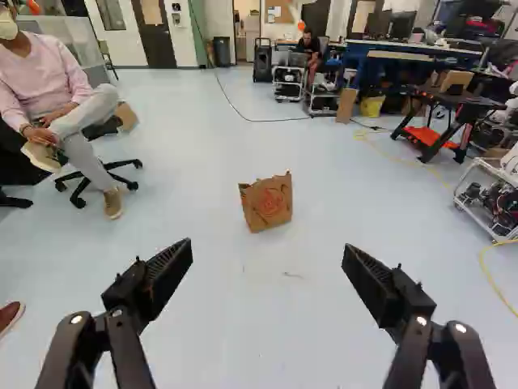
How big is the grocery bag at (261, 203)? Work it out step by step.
Physical size: about 33.3 cm
Edge pixels: (243, 209), (292, 195)
Size in the image = sqrt((292 - 243)^2 + (209 - 195)^2) = 51 px
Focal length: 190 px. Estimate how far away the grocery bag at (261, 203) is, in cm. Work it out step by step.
Distance = focal length * physical size / size in the image = 190 * 33.3 / 51 = 124.1 cm
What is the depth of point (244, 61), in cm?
706.0
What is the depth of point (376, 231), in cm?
130.2
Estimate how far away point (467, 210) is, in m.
1.322
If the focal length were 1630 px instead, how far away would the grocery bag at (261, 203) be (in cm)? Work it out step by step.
Distance = focal length * physical size / size in the image = 1630 * 33.3 / 51 = 1064.3 cm
